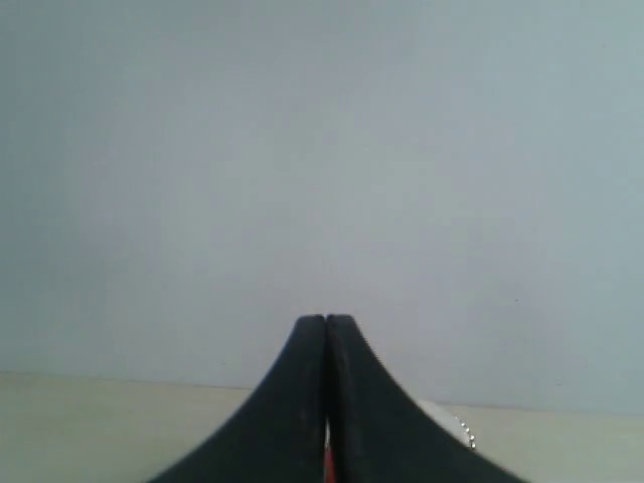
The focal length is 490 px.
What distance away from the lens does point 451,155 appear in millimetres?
680

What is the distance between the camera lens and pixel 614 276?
733 millimetres

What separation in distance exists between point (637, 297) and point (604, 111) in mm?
281

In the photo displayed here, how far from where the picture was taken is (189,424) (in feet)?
1.934

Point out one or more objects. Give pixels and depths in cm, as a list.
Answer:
- drum [448,418]: 46.8 cm

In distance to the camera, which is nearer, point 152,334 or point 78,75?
point 78,75

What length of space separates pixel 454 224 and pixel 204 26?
42.0 cm

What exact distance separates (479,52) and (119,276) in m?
0.560

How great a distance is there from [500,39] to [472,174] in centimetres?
18.0

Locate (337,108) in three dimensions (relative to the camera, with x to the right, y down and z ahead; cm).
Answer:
(2.3, -14.6, 65.3)

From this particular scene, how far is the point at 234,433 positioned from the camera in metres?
0.070

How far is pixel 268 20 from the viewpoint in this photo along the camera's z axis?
625 mm

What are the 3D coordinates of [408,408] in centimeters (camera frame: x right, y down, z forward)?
(1.4, 2.9, 7.8)

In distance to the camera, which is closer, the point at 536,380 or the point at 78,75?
the point at 78,75

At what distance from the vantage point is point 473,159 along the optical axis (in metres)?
0.684

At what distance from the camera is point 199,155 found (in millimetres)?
644

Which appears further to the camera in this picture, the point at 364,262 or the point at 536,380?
the point at 536,380

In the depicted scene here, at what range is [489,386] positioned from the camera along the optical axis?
29.19 inches
